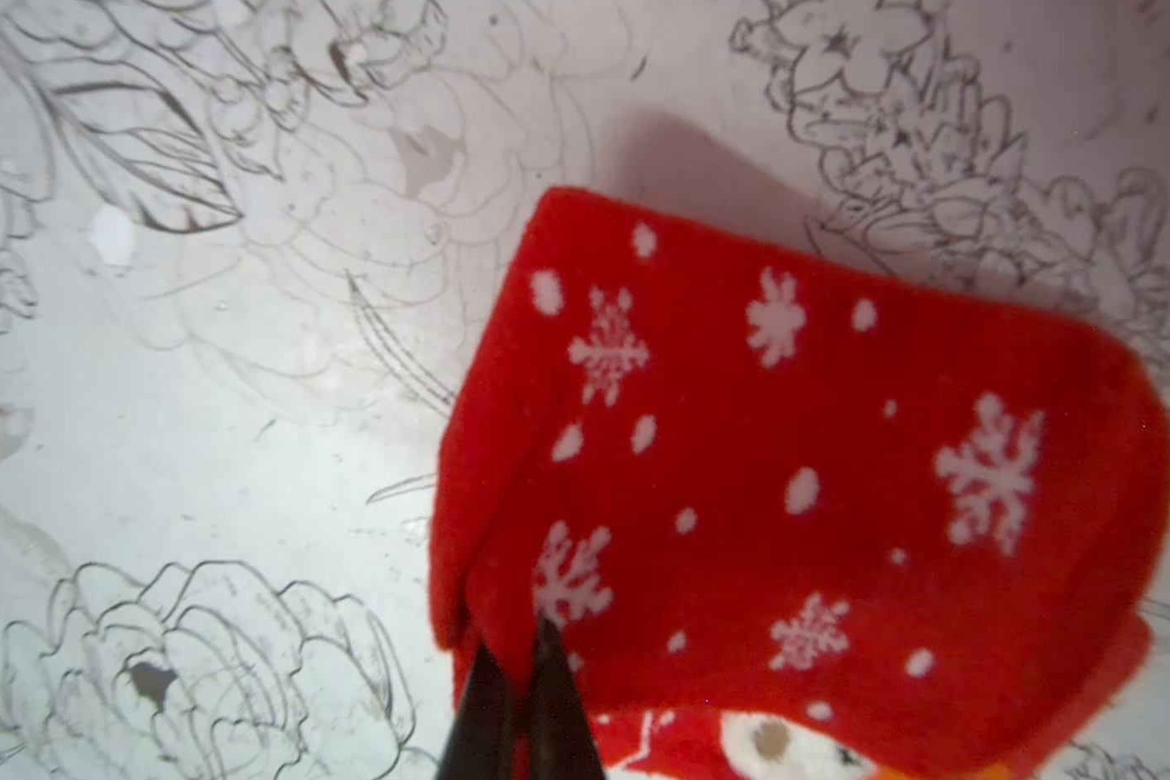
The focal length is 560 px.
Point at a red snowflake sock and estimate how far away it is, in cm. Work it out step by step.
Pixel: (817, 486)
Edges: (442, 444), (1145, 628)
Size in the image = √((1145 - 442)² + (628 - 444)²) = 727 px
Real size ≈ 12.3 cm
Distance = focal length · real size / size in the image = 560 · 12.3 / 727 = 9.5 cm
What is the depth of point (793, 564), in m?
0.10
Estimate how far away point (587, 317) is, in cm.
8.4
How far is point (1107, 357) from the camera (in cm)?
8.9
